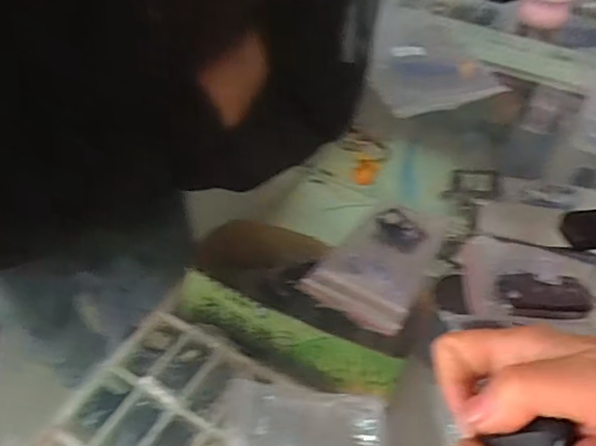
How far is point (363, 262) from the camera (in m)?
0.408
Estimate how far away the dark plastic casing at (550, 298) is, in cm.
39.5
